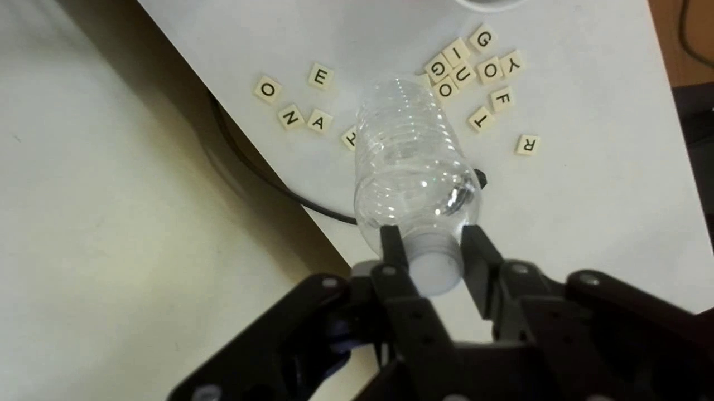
Guess how far the spot at <659, 129> is from the lens.

15.5 inches.

10 inches: is the spot at <469, 63> farther than that from the camera? True or false?

True.

Need depth of the spot at <22, 55> from the camera.

11.4 inches.

ok so the spot at <112, 385> and the spot at <513, 150>, which one is further away from the camera in this shot

The spot at <513, 150>.

quick check: the spot at <391, 182> or the spot at <24, 206> closer to cam?

The spot at <391, 182>.

